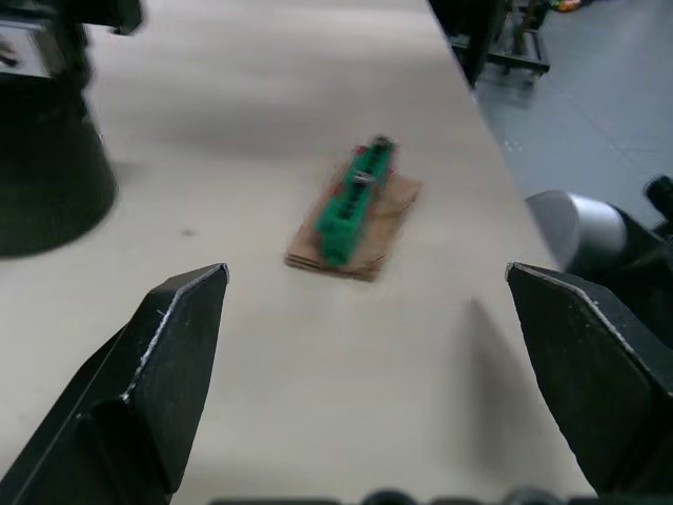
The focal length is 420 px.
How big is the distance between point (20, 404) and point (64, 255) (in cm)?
4.5

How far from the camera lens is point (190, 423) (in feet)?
0.245

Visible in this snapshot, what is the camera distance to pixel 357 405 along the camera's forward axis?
0.316 feet

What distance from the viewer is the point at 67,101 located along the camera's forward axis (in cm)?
9.7

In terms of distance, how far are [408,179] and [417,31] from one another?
159 millimetres

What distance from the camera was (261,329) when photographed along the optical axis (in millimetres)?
107

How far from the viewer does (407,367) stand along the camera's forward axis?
10.4 centimetres

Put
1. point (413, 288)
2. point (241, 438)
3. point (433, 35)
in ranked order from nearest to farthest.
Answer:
point (241, 438)
point (413, 288)
point (433, 35)

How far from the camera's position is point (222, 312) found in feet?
0.358

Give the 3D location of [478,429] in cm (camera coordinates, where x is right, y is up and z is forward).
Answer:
(3.3, -4.1, 9.5)

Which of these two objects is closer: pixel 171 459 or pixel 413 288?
pixel 171 459

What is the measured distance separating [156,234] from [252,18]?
0.593 feet

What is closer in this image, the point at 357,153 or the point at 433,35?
the point at 357,153

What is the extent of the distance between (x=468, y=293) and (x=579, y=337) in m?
0.049

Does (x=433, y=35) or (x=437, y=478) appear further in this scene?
(x=433, y=35)

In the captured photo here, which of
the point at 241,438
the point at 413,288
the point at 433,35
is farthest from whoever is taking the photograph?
the point at 433,35

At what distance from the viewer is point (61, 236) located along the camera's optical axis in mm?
116

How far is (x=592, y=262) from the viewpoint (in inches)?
11.09

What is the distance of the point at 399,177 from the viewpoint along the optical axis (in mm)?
149

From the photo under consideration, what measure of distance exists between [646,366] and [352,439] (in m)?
0.058

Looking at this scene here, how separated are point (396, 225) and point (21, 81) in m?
0.100

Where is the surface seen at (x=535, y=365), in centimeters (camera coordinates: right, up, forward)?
(4.4, -2.5, 9.0)

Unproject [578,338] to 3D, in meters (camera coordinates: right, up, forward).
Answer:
(0.043, -0.016, 0.073)
